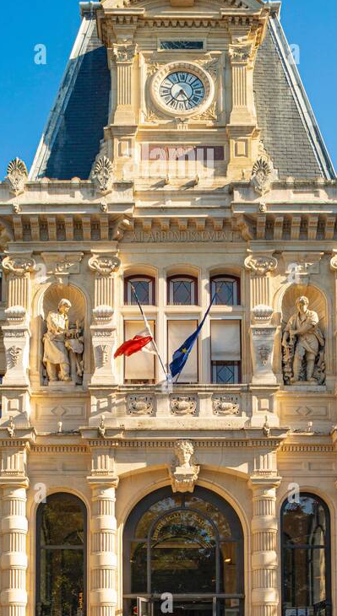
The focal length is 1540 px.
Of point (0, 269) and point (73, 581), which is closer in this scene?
point (73, 581)

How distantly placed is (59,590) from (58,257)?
991 centimetres

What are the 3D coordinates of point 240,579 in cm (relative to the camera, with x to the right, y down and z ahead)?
(208, 786, 4526)

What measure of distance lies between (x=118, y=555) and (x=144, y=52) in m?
16.0

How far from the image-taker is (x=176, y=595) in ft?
148

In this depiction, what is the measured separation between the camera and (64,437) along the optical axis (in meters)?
45.6

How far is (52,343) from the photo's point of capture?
153ft

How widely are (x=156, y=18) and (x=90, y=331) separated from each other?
10.5m

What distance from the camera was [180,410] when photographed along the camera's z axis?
149 feet

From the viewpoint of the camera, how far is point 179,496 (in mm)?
45665

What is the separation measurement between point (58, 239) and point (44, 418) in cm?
556

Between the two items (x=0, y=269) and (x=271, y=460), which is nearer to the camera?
(x=271, y=460)

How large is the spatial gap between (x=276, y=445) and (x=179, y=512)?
11.5ft

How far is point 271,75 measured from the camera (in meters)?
52.7

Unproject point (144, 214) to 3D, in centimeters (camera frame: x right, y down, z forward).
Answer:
(-75, -285, 4685)

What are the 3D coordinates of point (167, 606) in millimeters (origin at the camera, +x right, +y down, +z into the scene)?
(-24, 8549, 44804)

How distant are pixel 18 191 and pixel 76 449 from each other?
26.4 feet

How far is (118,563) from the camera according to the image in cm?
4472

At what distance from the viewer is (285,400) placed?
151 ft

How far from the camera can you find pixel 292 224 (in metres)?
46.8
